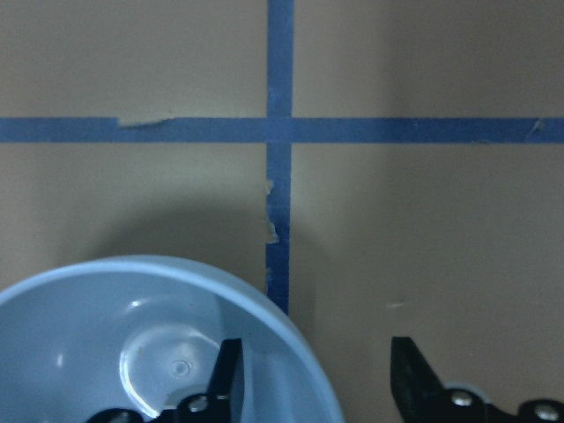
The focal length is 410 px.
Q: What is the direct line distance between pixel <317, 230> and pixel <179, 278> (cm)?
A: 6 cm
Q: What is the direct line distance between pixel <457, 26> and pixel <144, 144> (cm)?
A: 13 cm
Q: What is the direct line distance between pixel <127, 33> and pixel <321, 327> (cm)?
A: 14 cm
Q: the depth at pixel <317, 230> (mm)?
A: 167 mm
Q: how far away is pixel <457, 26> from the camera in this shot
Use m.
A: 0.15 m
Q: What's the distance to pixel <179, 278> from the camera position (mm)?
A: 136 mm
